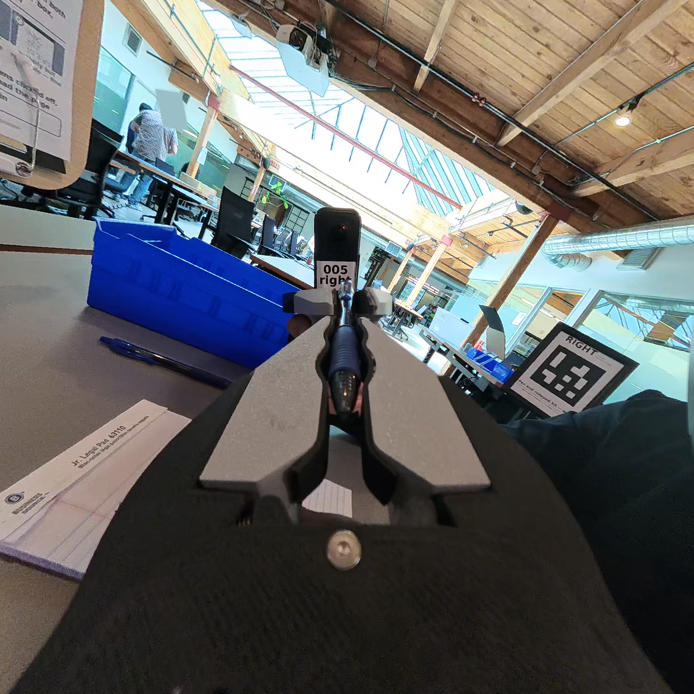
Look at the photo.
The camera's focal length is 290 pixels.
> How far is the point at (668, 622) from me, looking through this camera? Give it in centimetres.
25.4 centimetres
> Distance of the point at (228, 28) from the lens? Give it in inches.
167.8 inches
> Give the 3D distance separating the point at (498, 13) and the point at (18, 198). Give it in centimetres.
436.6 centimetres
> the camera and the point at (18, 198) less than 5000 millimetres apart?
Yep
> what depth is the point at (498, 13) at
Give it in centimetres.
256.0 centimetres
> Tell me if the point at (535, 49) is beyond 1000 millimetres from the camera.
Yep
